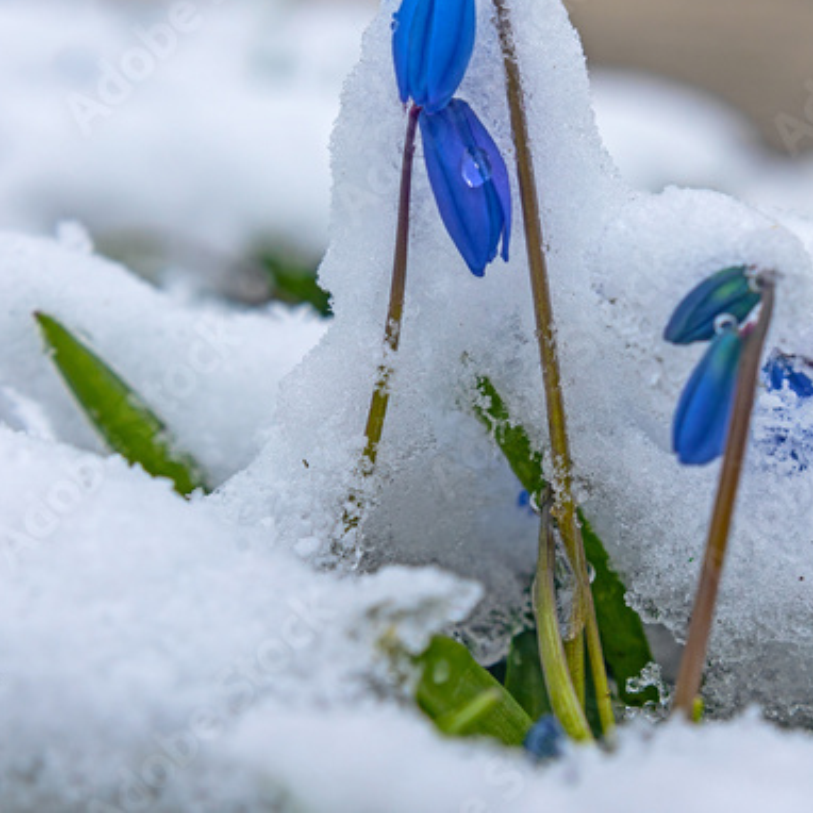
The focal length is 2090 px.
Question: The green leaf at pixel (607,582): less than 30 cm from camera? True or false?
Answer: true

